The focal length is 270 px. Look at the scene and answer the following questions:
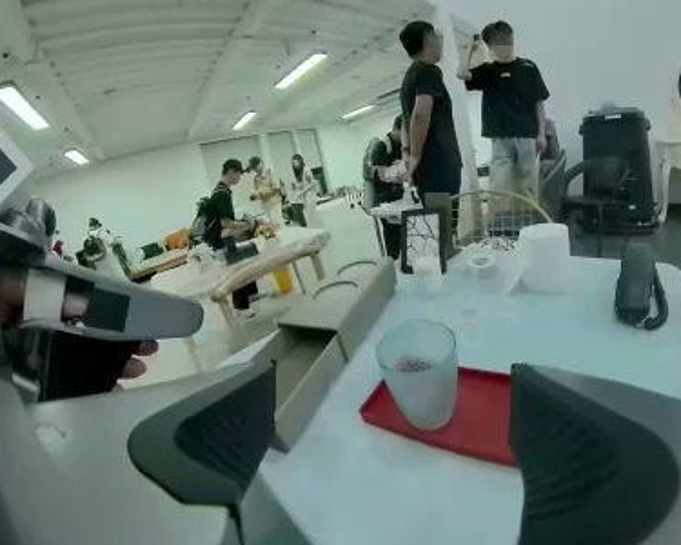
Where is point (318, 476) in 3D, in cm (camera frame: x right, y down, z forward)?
(-2.8, 20.6, 25.3)

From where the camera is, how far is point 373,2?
6.569ft

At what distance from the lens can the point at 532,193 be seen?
1600 mm

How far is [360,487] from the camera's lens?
0.230m

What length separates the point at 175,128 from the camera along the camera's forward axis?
4.505m

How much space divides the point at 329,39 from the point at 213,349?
141.45 inches

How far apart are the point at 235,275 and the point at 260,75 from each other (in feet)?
12.733

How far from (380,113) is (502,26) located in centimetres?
396.8

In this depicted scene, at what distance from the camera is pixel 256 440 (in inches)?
3.21

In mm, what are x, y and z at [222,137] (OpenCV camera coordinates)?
(-2581, -2756, 5308)

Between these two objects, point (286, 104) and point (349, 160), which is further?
point (349, 160)

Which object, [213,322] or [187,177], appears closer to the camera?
[213,322]

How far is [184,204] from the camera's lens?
210.01 inches

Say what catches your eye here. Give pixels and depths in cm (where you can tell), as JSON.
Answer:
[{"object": "cup", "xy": [416, 369]}, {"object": "tray", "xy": [483, 420], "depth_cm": 24.5}]

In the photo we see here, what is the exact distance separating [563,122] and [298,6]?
283.3 cm

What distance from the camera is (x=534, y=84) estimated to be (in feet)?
4.282

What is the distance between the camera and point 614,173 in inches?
50.43

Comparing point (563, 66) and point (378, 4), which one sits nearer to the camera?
point (563, 66)
